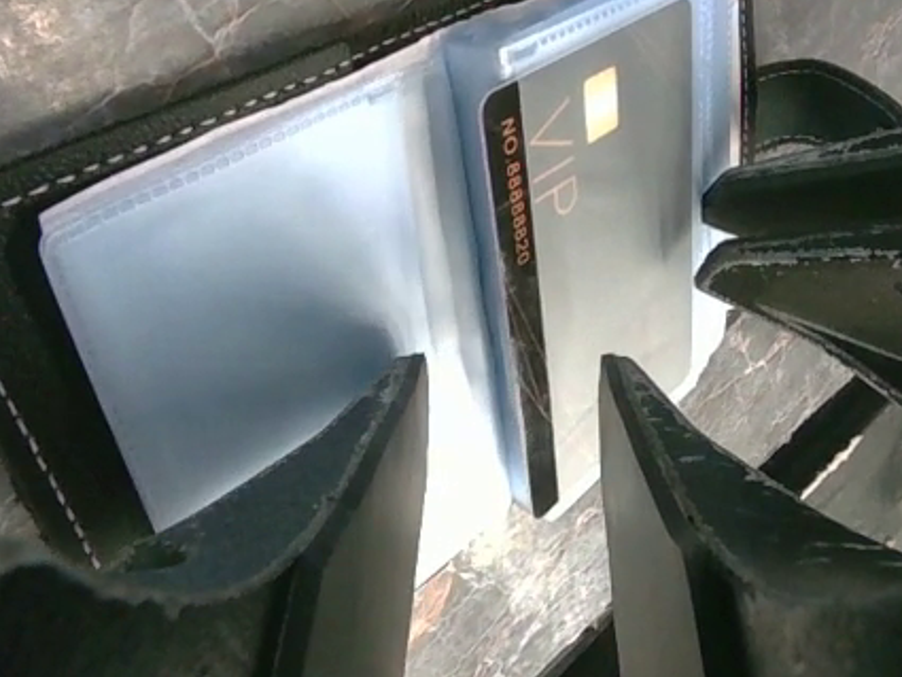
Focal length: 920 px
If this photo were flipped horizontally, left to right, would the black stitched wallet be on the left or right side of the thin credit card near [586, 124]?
Right
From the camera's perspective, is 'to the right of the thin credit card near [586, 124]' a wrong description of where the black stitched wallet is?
Yes
